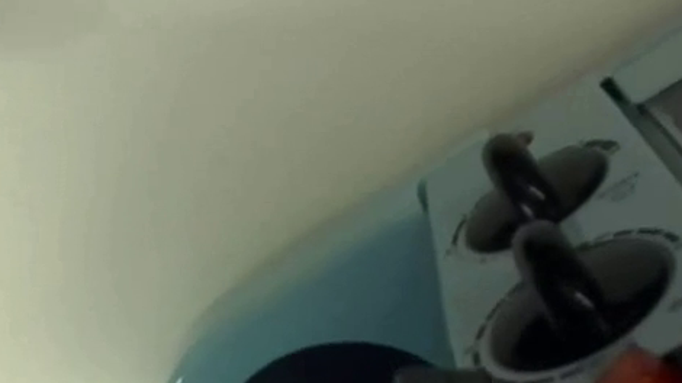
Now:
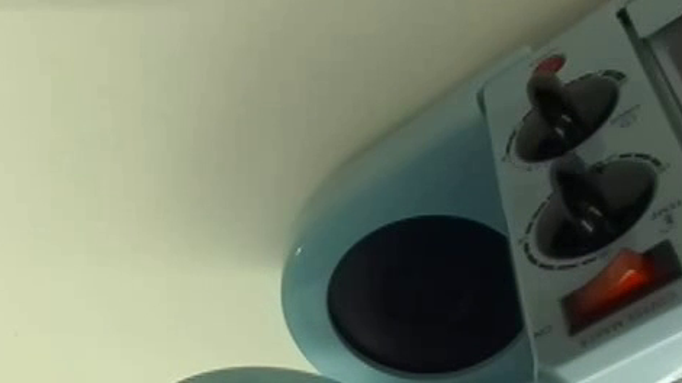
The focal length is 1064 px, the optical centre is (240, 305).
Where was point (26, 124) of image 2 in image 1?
out of view
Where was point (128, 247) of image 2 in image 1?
out of view
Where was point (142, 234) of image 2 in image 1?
out of view
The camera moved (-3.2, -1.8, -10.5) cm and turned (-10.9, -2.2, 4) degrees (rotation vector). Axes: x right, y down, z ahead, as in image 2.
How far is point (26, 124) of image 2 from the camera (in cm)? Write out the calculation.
In image 1: out of view, so can't triangulate
Depth by eye ≈ 46.4 cm
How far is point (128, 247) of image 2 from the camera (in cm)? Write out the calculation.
In image 1: out of view, so can't triangulate
Depth by eye ≈ 49.8 cm
